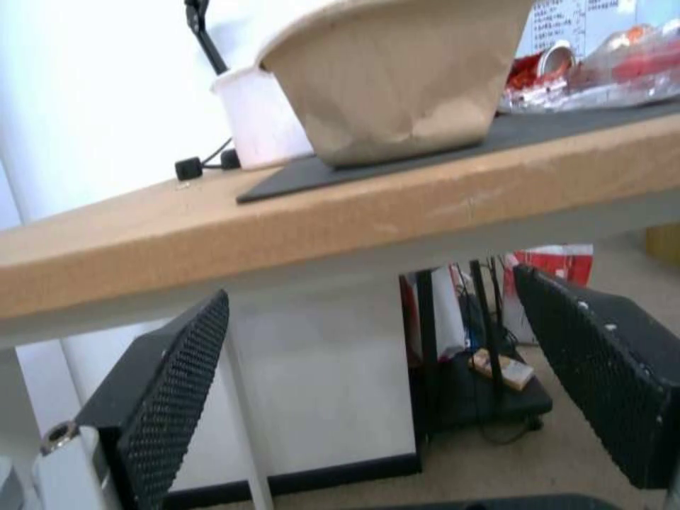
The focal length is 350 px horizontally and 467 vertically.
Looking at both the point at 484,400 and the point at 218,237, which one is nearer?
the point at 218,237

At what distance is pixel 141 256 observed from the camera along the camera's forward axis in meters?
0.17

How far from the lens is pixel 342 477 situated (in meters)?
0.99

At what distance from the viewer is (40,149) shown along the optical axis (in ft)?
2.65

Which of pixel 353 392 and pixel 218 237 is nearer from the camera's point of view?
pixel 218 237

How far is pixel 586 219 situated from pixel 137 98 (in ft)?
2.94

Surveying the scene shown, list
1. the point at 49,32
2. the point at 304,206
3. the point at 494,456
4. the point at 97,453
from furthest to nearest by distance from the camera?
1. the point at 494,456
2. the point at 49,32
3. the point at 304,206
4. the point at 97,453

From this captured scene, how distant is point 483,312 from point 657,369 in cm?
101.9

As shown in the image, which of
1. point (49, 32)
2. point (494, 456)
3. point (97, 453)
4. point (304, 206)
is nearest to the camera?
point (97, 453)

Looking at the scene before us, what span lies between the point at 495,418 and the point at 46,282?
1.08 m

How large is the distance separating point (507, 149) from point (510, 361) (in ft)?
3.71

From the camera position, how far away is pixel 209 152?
31.88 inches

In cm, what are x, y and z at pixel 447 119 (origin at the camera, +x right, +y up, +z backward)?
(5.9, 6.0, -19.3)

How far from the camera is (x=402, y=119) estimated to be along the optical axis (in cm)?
19.5

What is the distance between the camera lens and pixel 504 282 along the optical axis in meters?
1.38

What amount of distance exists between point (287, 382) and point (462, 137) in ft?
2.65

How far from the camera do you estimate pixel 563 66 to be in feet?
1.43

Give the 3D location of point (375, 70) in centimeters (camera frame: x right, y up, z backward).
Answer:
(1.8, 7.7, -18.6)

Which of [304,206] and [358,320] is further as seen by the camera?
[358,320]

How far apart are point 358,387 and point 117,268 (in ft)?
2.66

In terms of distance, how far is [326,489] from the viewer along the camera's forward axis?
3.251 ft

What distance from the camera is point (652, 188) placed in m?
0.15

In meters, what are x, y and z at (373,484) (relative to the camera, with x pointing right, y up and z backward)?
(0.088, -0.471, -0.981)
